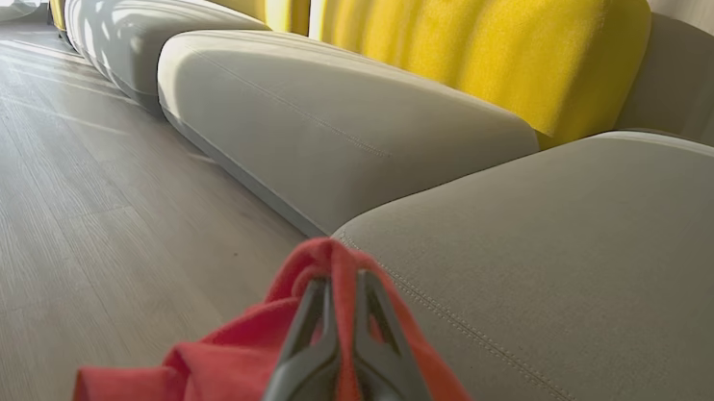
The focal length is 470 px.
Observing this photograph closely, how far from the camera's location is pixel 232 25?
1.792 m

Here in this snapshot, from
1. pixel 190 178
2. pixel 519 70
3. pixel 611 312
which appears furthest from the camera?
pixel 190 178

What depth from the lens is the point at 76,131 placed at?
162.2 centimetres

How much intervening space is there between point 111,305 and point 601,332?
0.857 meters

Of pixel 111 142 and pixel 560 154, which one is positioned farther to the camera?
pixel 111 142

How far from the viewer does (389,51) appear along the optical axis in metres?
1.548

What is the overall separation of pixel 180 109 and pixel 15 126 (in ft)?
2.036

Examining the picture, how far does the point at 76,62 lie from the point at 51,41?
0.503 metres

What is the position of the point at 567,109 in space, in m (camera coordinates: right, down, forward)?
(0.507, -0.221, 1.150)

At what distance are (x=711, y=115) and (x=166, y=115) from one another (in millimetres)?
1662

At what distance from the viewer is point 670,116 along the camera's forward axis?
1.205 m

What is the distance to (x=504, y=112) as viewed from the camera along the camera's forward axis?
116.9 centimetres

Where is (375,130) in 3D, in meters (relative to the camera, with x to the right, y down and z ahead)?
(0.036, -0.139, 0.951)

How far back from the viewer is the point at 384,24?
1.546 meters

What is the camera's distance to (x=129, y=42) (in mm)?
1702

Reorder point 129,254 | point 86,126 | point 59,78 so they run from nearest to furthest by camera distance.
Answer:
point 129,254, point 86,126, point 59,78

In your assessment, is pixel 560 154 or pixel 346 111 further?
pixel 346 111

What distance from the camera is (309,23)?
1.916 meters

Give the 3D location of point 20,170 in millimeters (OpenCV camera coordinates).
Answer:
(-958, -85, 1336)

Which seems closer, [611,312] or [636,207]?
[611,312]

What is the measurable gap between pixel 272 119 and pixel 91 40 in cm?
140.0

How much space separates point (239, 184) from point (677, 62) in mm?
1208

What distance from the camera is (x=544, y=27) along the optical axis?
114.5 cm
